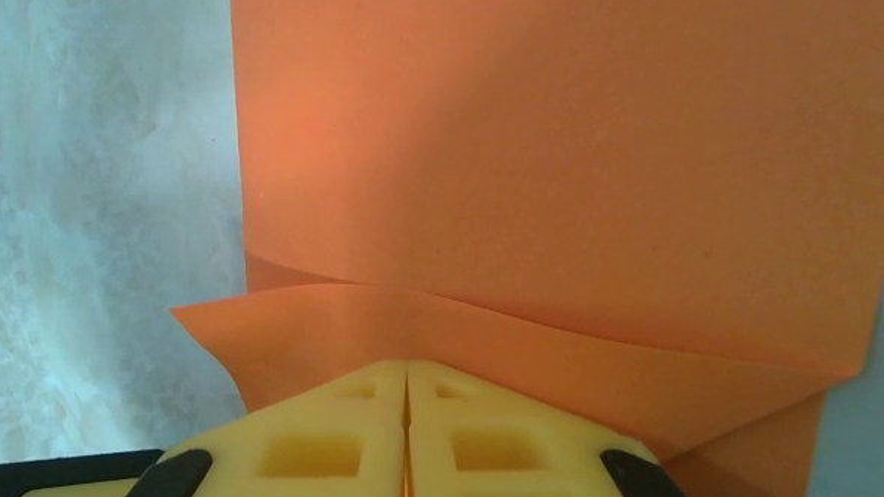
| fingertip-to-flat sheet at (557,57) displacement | right by 18 millimetres, up by 53 millimetres, forward by 2 millimetres |
